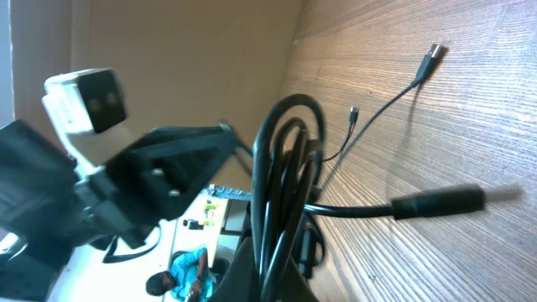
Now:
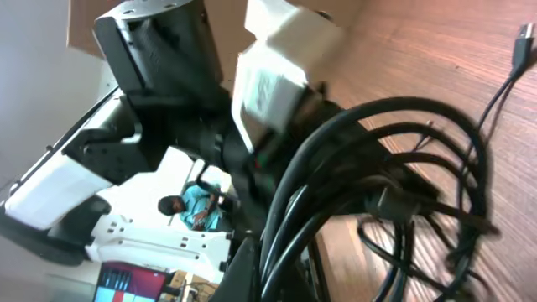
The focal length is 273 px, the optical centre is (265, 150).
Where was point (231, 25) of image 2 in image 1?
[175, 95]
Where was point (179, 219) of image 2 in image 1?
[171, 297]
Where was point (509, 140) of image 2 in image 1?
[423, 146]
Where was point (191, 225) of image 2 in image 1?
[185, 299]
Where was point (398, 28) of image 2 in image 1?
[320, 67]
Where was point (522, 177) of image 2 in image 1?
[441, 176]
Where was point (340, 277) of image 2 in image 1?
out of view
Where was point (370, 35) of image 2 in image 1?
[301, 77]
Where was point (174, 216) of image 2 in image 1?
[165, 295]
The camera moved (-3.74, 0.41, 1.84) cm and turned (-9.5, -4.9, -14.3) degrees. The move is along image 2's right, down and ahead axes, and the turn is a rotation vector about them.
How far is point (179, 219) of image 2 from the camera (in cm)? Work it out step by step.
Match in image 1: (171, 297)
Lens distortion: small
Corrected for the turn = (171, 297) rotated by (9.5, 4.9, 14.3) degrees = (176, 218)
Parallax in x = 176 - 179 = -3 px, too small to triangulate
Depth by eye ≈ 277.3 cm
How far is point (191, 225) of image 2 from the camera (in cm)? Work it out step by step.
Match in image 1: (185, 299)
Lens distortion: small
Corrected for the turn = (185, 299) rotated by (9.5, 4.9, 14.3) degrees = (188, 223)
Parallax in x = 188 - 191 = -3 px, too small to triangulate
Depth by eye ≈ 266.6 cm
